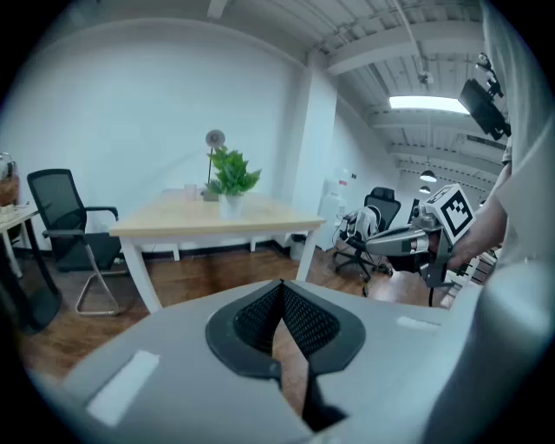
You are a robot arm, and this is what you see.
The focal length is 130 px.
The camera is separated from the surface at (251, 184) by 0.50 m.
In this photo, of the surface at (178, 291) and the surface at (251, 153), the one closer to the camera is the surface at (178, 291).
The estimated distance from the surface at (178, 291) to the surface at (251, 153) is 1.44 m.
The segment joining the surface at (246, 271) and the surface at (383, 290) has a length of 1.61 m.
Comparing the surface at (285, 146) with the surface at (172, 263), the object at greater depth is the surface at (285, 146).
